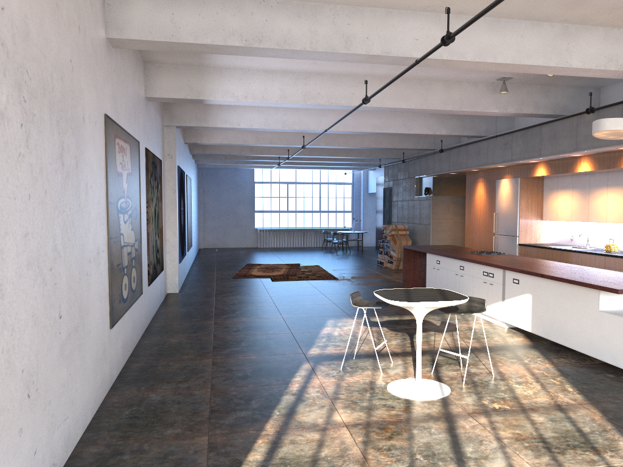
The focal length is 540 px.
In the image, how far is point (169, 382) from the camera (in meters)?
5.53

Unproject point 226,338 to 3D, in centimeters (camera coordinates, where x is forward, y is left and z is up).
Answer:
(740, 149, -128)

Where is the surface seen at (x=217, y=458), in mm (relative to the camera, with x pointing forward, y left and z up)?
(3845, 833, -1525)

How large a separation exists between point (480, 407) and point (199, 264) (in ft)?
44.5

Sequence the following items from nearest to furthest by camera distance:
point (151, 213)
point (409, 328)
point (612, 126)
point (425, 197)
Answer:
1. point (612, 126)
2. point (409, 328)
3. point (151, 213)
4. point (425, 197)

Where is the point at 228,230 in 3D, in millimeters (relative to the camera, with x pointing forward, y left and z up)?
(24259, 4773, 681)

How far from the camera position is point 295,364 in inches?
243

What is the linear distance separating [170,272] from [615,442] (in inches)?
360

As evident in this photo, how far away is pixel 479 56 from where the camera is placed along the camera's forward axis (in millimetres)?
6156

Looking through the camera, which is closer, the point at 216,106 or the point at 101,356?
the point at 101,356

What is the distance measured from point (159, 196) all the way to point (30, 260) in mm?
6996

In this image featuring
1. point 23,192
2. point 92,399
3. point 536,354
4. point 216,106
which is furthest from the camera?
point 216,106

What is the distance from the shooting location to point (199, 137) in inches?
548

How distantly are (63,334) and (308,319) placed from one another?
16.9 ft

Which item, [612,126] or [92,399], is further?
[612,126]

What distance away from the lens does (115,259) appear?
222 inches

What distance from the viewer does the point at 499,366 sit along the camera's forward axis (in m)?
6.09

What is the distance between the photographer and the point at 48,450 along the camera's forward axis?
3.41 metres

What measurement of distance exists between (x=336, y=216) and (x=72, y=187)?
2146cm

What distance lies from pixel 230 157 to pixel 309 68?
10726 millimetres

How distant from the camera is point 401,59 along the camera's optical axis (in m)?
6.10

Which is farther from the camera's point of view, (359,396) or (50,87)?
(359,396)

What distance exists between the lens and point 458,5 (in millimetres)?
5786
